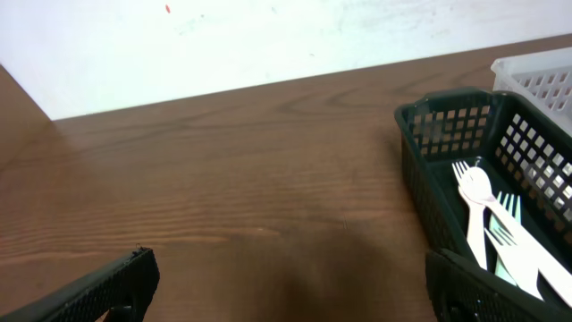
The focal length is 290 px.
Operator: Say whether the arm needs to shift left or right to align with the white basket located at (536, 72).
Robot: right
Operator: Distance the end effector must still advance to draw even with the forks located at (487, 227)? Report lengths in millimeters. Roughly is fine. Digits only.
Robot: 155
Operator: Checking alignment with the forks located at (487, 227): does the arm go left or right?
Robot: right
Operator: I need to know whether the black basket located at (420, 170) is less than 110 millimeters from the hand's fingertips.
Robot: no
Operator: By how much should the gripper move forward to bring its tips level with the white basket located at (536, 72)? Report lengths in millimeters. Roughly is fine. Digits only.
Robot: 286
